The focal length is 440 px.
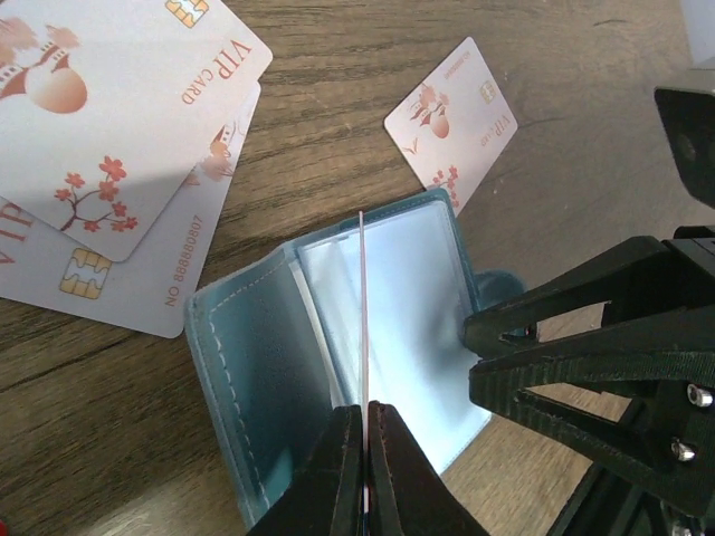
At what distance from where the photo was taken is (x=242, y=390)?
10.4 centimetres

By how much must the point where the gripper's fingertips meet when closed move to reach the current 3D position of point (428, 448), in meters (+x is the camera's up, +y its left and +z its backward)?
(-0.031, -0.024, -0.068)

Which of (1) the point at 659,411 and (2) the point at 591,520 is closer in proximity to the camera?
(1) the point at 659,411

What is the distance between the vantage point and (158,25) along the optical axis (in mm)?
124

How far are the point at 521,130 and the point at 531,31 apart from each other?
67 millimetres

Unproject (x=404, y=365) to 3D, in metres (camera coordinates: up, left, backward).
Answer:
(-0.034, -0.016, -0.159)

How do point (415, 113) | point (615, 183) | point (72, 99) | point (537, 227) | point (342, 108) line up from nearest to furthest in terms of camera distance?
1. point (72, 99)
2. point (342, 108)
3. point (415, 113)
4. point (537, 227)
5. point (615, 183)

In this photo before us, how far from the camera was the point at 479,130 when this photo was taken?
21.5 cm

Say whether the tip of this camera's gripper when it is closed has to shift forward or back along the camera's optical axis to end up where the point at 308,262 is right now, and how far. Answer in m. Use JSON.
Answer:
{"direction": "forward", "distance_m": 0.043}

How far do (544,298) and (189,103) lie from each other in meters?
0.137

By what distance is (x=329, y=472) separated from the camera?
64 millimetres

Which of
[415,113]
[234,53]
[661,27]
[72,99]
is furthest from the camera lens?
[661,27]

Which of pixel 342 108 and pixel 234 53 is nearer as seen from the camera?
pixel 234 53

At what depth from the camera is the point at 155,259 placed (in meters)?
0.118

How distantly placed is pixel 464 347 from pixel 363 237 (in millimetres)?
66

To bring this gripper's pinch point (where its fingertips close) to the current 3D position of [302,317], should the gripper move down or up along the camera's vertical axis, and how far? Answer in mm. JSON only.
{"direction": "up", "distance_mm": 21}

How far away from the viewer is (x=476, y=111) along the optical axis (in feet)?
0.702

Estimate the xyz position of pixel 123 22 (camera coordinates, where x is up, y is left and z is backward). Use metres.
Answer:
(0.068, 0.065, -0.118)

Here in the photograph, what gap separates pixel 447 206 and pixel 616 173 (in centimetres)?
20.5

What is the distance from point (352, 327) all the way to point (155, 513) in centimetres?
7.5

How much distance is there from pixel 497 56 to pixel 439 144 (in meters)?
0.079

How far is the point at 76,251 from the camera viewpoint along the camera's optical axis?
0.107 meters

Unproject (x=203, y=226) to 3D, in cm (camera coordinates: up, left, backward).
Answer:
(1.3, 4.6, -12.7)

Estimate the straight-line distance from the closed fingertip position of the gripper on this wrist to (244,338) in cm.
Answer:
3.7

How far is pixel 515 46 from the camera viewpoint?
0.244m

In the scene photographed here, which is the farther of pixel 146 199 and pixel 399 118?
pixel 399 118

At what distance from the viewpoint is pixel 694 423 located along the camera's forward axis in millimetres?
125
